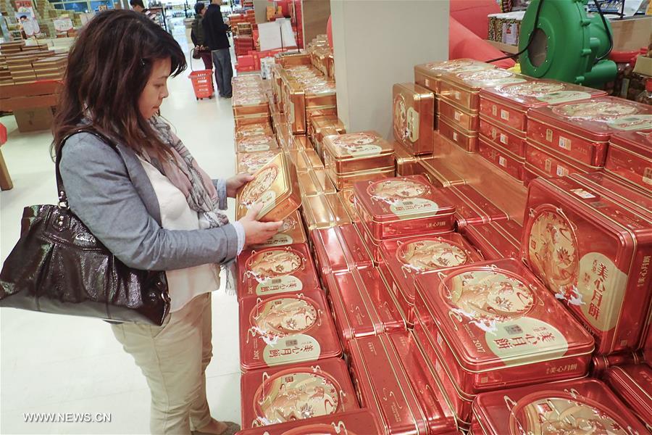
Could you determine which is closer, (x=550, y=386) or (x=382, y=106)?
(x=550, y=386)

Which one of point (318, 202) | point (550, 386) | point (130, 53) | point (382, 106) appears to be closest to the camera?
point (550, 386)

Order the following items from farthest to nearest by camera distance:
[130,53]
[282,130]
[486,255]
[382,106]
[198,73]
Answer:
[198,73] → [282,130] → [382,106] → [486,255] → [130,53]

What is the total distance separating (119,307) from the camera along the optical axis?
3.73ft

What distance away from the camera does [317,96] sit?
2594mm

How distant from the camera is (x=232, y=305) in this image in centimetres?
272

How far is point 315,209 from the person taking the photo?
5.96 feet

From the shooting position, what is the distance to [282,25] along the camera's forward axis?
5590 millimetres

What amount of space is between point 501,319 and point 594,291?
0.17 m

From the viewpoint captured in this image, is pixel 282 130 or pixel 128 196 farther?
pixel 282 130

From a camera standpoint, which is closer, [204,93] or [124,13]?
[124,13]

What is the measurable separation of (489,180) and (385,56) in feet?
2.93

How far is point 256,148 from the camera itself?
2.73 m

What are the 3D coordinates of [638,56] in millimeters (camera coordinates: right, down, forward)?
(869, -448, 1320)

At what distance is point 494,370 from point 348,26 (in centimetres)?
163

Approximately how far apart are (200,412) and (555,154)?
1463mm

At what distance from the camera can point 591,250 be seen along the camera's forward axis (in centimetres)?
84

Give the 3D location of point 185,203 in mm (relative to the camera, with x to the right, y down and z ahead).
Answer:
(-373, -38, 1264)

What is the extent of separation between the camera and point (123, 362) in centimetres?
233

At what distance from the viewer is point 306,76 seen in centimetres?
312

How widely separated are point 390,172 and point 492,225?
0.58 metres

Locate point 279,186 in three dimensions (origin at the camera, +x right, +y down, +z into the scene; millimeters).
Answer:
(-152, -100, 1545)

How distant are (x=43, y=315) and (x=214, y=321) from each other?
105 centimetres
